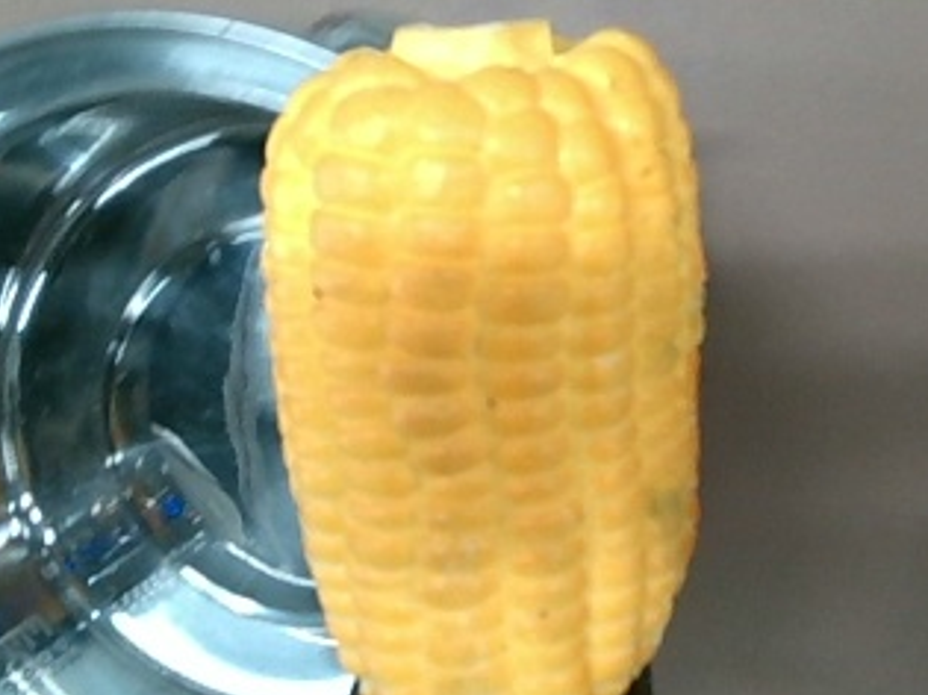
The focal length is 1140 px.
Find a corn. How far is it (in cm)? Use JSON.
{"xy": [481, 242], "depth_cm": 11.3}
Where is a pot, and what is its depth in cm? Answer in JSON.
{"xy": [10, 513], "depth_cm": 34.2}
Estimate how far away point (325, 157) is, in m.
0.113
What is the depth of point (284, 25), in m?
0.393
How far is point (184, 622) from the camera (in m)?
0.359
